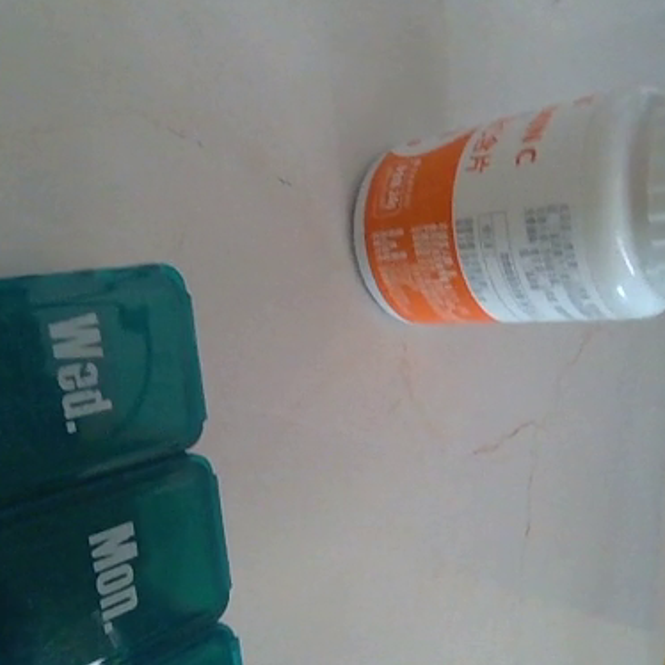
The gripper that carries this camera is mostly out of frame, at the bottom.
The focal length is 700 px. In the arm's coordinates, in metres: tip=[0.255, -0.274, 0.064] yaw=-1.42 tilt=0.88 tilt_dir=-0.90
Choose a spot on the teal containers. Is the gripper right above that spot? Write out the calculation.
Teal containers: pixel (79, 560)
Where the gripper would land: (201, 613)
Offset right in the picture ≈ -0.020 m
Offset up in the picture ≈ 0.013 m
Picture right, in the arm's axes = (cos(yaw), sin(yaw)) = (cos(-1.42), sin(-1.42)) = (0.150, -0.989)
Picture up, in the arm's axes = (-sin(yaw), cos(yaw)) = (0.989, 0.150)
Move = offset right · picture right + offset up · picture up = -0.020 · (0.150, -0.989) + 0.013 · (0.989, 0.150) = (0.010, 0.022) m
Target = tip + move = (0.255, -0.274) + (0.010, 0.022) = (0.265, -0.252) m
Length of the move = √(0.010² + 0.022²) = 0.024 m
Lined up (within 0.02 m)? 0.024 ≥ 0.02, so no
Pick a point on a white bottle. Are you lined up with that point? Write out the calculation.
White bottle: pixel (568, 205)
Where the gripper would land: (201, 613)
Offset right in the picture ≈ 0.057 m
Offset up in the picture ≈ 0.067 m
Picture right, in the arm's axes = (cos(yaw), sin(yaw)) = (cos(-1.42), sin(-1.42)) = (0.150, -0.989)
Picture up, in the arm's axes = (-sin(yaw), cos(yaw)) = (0.989, 0.150)
Move = offset right · picture right + offset up · picture up = 0.057 · (0.150, -0.989) + 0.067 · (0.989, 0.150) = (0.075, -0.046) m
Target = tip + move = (0.255, -0.274) + (0.075, -0.046) = (0.330, -0.320) m
Length of the move = √(0.075² + (-0.046)²) = 0.088 m
Lined up (within 0.02 m)? 0.088 ≥ 0.02, so no
